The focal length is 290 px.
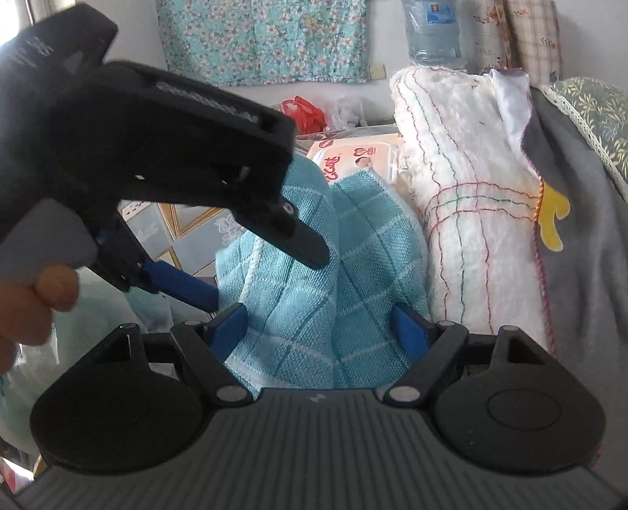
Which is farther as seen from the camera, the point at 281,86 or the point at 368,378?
the point at 281,86

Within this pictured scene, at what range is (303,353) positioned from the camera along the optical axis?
0.122 m

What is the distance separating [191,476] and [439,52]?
4.673ft

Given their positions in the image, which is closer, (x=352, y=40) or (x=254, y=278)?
(x=254, y=278)

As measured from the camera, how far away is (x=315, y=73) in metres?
1.413

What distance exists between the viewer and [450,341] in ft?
0.249

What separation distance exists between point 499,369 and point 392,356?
0.237 feet

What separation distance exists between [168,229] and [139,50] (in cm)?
175.7

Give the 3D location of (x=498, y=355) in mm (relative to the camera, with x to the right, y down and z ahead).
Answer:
(50, 32, 67)

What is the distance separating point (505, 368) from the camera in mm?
60

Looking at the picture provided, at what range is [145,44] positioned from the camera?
1.255 m

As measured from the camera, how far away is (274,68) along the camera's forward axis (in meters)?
1.433

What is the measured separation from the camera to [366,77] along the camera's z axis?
53.78 inches

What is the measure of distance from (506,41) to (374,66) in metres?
0.711

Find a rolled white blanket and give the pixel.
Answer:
(467, 220)

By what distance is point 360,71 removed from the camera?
4.425 feet

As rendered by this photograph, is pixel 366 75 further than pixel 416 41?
Yes

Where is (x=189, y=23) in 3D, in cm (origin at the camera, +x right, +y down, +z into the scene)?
(-80.1, -133.6, 128.7)
